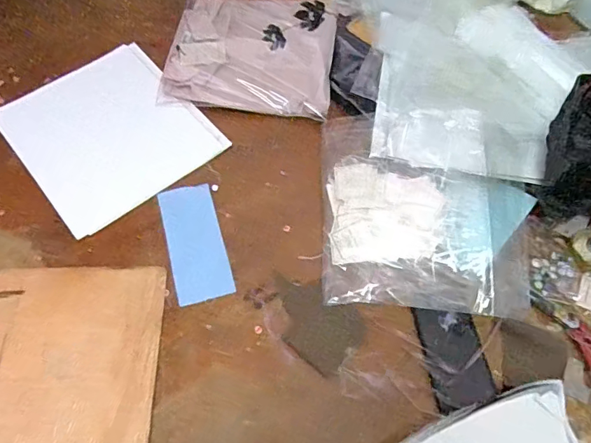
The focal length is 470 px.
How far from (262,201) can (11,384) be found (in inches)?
16.14

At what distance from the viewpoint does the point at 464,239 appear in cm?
64.5

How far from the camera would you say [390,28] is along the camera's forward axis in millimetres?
827

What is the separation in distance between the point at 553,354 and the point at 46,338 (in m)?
0.667

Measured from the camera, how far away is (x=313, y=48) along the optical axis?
81.6 cm

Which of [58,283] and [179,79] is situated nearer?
[58,283]

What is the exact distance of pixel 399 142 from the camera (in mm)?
712

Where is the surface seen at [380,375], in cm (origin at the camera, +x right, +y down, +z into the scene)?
(10.9, 20.0, 60.4)

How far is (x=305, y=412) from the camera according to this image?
57.4 cm

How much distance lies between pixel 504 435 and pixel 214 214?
462 mm

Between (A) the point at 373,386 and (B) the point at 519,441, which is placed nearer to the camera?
(B) the point at 519,441

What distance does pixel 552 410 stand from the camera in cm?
44.4

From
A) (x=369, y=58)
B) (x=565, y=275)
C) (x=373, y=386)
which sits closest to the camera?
(x=373, y=386)

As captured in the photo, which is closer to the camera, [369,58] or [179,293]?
[179,293]

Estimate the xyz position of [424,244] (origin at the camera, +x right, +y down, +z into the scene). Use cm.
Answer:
(18.1, 3.2, 66.0)

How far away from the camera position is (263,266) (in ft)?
2.210

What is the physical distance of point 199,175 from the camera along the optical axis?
2.393ft

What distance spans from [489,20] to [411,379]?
2.228 feet

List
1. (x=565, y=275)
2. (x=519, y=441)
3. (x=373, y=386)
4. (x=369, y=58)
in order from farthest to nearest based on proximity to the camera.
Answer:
(x=369, y=58) > (x=565, y=275) > (x=373, y=386) > (x=519, y=441)

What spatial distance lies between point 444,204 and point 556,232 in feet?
0.595

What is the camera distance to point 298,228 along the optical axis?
2.295ft

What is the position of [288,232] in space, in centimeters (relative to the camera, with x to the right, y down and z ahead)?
(-1.1, 1.6, 69.8)

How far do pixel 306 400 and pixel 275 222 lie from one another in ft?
0.851
